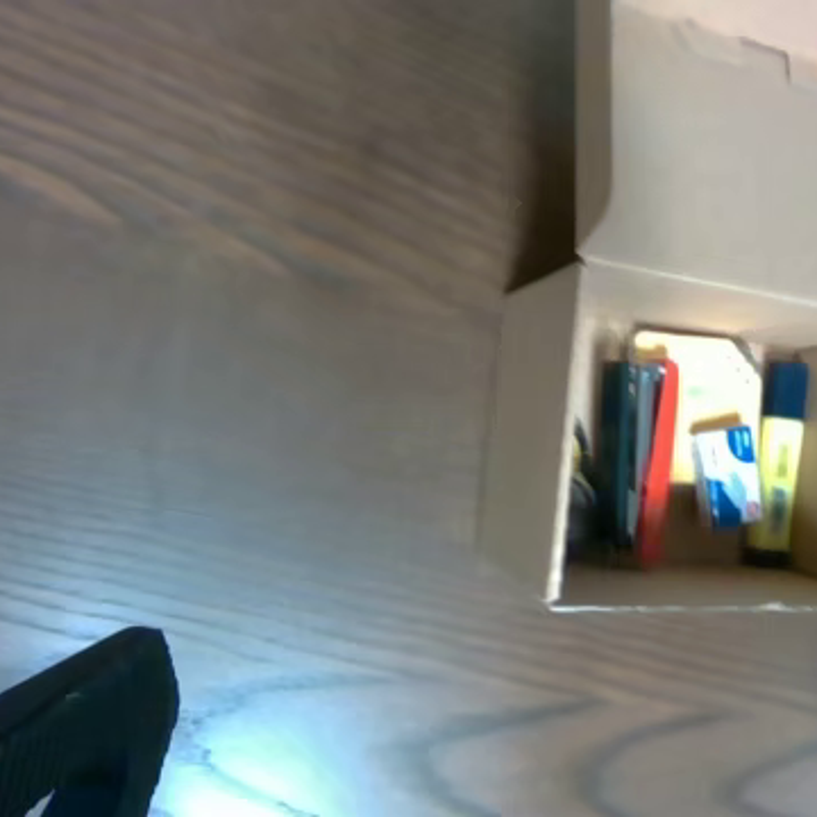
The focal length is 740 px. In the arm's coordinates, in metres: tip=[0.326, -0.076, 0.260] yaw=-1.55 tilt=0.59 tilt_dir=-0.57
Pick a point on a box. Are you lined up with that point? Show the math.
Box: pixel (797, 205)
Going straight down, the gripper lands at: (304, 489)
Error right in the picture ≈ 0.205 m
Error up in the picture ≈ 0.133 m
Picture right, in the arm's axes = (cos(yaw), sin(yaw)) = (cos(-1.55), sin(-1.55)) = (0.021, -1.000)
Picture up, in the arm's axes = (-sin(yaw), cos(yaw)) = (1.000, 0.021)
Move = error right · picture right + error up · picture up = 0.205 · (0.021, -1.000) + 0.133 · (1.000, 0.021) = (0.137, -0.202) m
New position = tip + move = (0.326, -0.076) + (0.137, -0.202) = (0.463, -0.278) m
Distance to move = √(0.137² + (-0.202)²) = 0.244 m
Lined up (within 0.02 m)? 0.244 ≥ 0.02, so no
